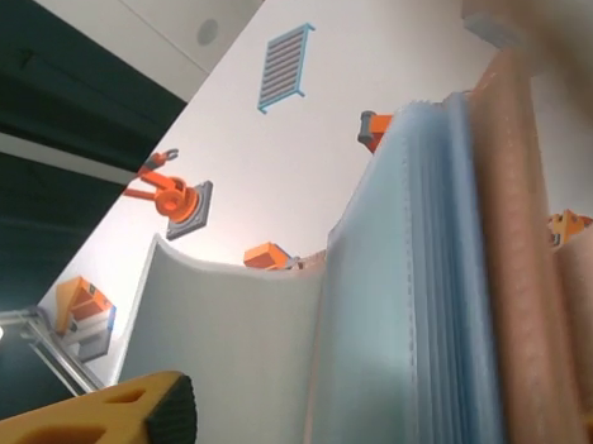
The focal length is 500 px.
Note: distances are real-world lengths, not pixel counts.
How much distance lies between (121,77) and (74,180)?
0.546m

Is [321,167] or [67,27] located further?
[67,27]

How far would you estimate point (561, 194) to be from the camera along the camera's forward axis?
721mm

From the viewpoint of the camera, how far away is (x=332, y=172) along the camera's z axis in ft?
2.697

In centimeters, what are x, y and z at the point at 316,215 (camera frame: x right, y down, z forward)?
(3.3, -1.1, 82.1)

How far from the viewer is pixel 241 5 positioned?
2.483 meters

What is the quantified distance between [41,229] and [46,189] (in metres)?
0.209

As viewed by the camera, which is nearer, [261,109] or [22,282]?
[261,109]

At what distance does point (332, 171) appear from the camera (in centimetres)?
82.2

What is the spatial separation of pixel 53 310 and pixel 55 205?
1.671 metres

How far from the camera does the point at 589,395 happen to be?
0.223ft

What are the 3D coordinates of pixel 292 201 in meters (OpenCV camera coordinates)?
(-0.007, -0.034, 0.835)

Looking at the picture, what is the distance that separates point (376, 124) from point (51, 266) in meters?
2.247

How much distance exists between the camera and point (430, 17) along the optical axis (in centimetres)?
80.2

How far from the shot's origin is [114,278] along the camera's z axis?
2.991 ft

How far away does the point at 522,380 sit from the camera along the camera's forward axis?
0.067 m

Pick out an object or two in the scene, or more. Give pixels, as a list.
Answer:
- white curved sheet (232, 378)
